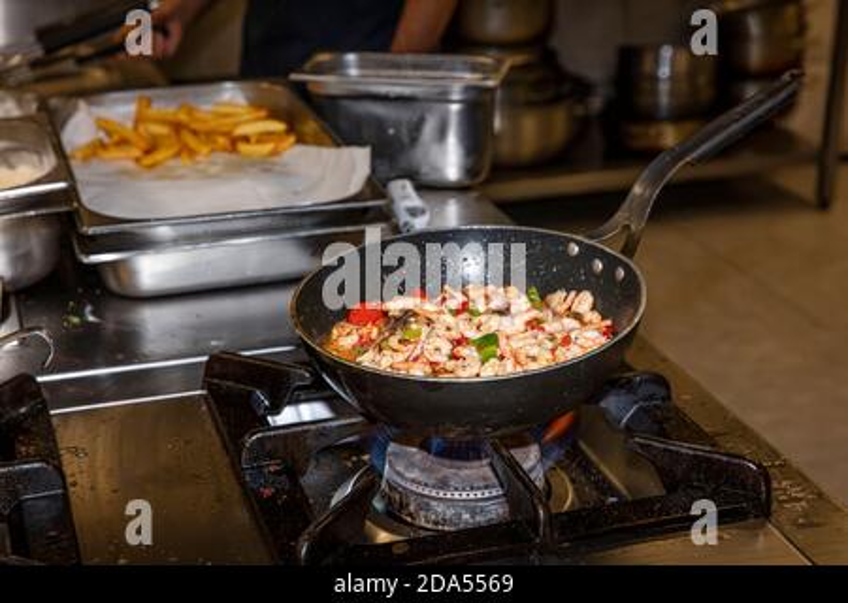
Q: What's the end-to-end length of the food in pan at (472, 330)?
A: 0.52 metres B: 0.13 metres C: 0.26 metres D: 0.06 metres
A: C: 0.26 metres
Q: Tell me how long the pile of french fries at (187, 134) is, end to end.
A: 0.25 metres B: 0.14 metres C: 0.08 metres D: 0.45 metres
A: A: 0.25 metres
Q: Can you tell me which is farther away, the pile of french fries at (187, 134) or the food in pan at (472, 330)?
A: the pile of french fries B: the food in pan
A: A: the pile of french fries
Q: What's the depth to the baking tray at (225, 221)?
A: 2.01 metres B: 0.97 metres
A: A: 2.01 metres
